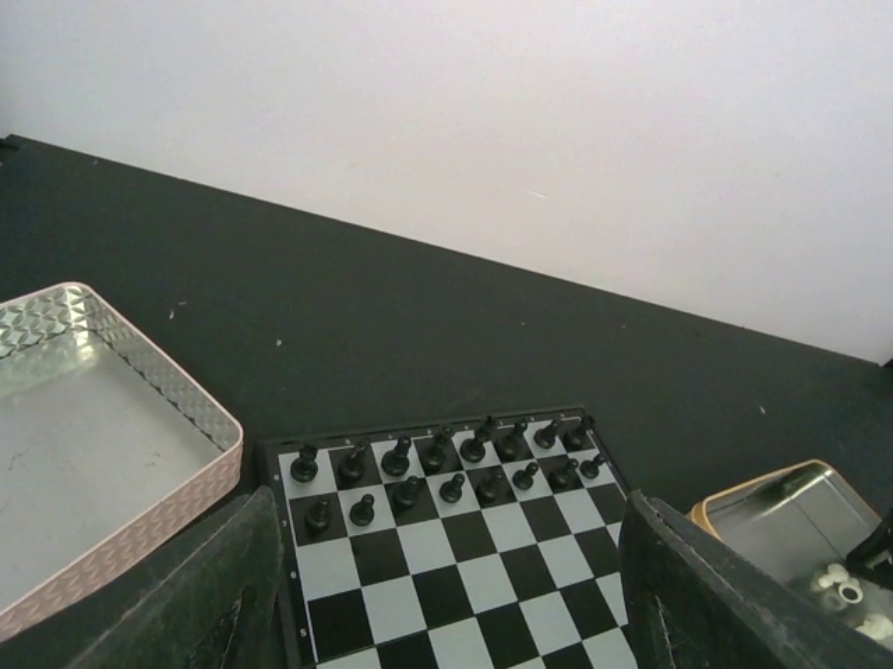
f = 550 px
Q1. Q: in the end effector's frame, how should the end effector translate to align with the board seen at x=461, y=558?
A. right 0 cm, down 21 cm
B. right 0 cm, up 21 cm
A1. A

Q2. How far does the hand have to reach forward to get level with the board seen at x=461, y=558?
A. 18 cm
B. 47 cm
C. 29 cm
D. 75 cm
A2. A

